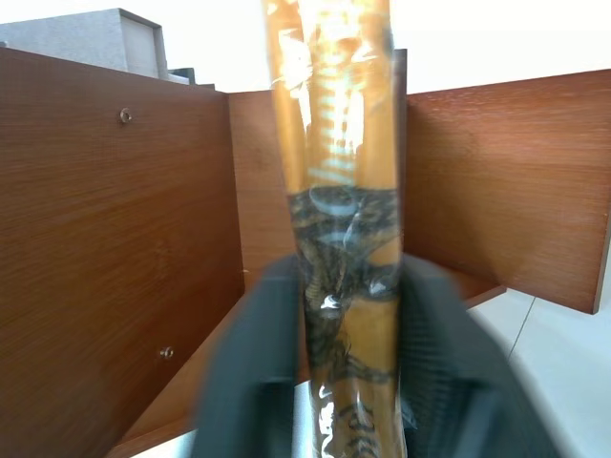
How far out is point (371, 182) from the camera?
7.1 cm

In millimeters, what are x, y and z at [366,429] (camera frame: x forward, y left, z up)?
(82, -13, -44)

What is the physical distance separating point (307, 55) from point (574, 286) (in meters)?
0.287

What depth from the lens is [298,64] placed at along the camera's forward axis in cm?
6.9

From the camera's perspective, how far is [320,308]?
7.5 centimetres

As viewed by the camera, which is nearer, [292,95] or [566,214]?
[292,95]

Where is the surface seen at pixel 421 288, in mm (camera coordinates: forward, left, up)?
(75, -23, -11)

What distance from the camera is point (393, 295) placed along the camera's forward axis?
76 mm

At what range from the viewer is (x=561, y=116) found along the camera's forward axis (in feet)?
0.815

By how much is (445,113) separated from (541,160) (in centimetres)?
9.0

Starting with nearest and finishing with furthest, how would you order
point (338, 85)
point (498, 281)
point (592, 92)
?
1. point (338, 85)
2. point (592, 92)
3. point (498, 281)

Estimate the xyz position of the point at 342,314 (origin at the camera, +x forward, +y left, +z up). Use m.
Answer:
(0.075, -0.007, -0.017)

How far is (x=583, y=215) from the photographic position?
251 millimetres

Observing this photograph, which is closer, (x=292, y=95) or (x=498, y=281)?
(x=292, y=95)

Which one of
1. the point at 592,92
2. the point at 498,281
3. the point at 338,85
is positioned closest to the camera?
the point at 338,85

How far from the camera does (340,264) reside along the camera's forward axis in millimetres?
73

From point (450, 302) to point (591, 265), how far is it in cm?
24.7

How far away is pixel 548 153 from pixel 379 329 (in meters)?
0.254

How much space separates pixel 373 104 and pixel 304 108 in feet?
0.042

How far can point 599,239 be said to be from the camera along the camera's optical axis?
24.7 cm

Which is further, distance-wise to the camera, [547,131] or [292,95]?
[547,131]

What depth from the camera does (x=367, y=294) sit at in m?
0.073
